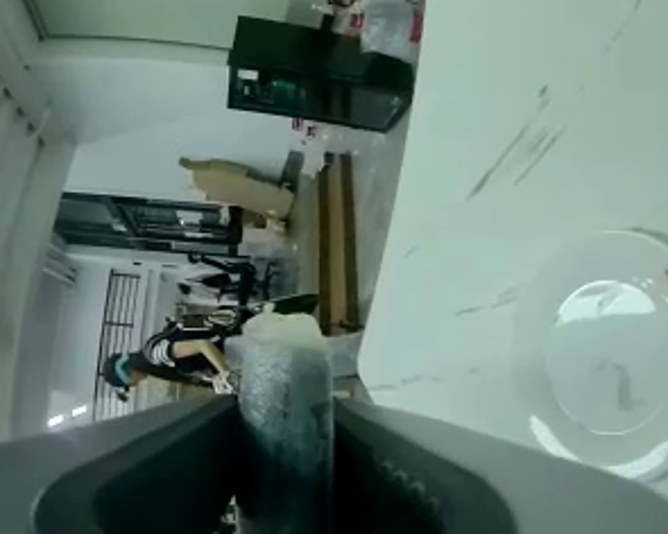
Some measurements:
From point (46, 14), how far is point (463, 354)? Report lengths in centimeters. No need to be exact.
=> 323 cm
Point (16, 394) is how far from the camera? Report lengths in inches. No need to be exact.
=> 86 in
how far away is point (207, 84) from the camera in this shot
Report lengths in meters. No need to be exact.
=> 2.37 m
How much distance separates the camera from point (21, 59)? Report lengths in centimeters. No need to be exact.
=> 170 cm
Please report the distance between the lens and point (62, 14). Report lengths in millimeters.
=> 1657 mm
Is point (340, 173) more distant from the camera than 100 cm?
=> yes
